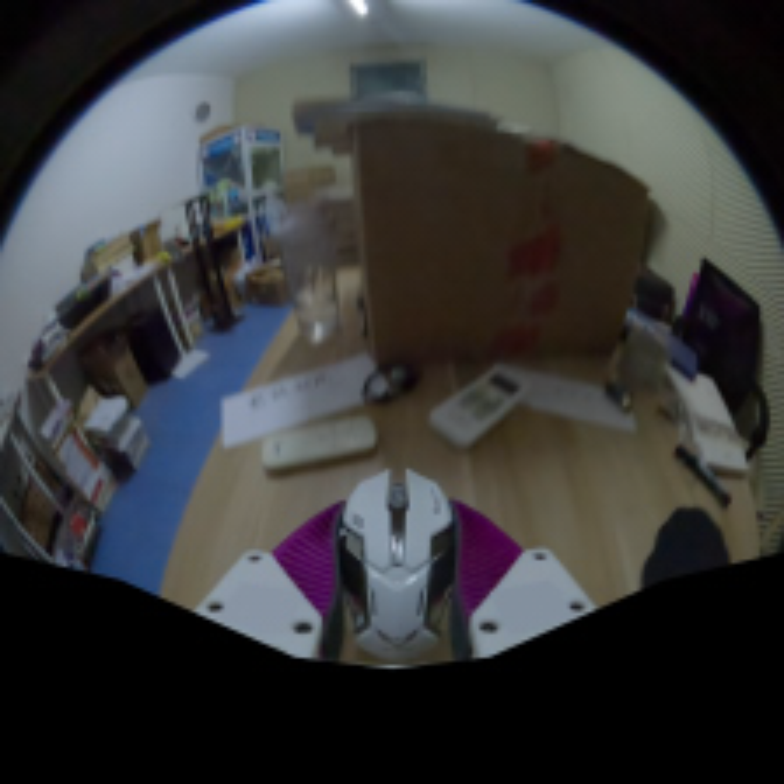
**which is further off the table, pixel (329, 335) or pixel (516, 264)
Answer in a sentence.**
It's pixel (516, 264).

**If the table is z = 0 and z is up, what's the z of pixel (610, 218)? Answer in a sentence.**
It's 230 mm up.

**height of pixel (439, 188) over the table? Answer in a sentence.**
It's 232 mm up.

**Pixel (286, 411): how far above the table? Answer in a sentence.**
Its height is 0 mm.

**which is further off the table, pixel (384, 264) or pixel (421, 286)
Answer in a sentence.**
It's pixel (384, 264).

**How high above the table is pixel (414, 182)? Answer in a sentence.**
Its height is 239 mm.

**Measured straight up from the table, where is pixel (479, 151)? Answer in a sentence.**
Its height is 279 mm.

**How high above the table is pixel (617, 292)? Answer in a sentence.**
It's 118 mm up.

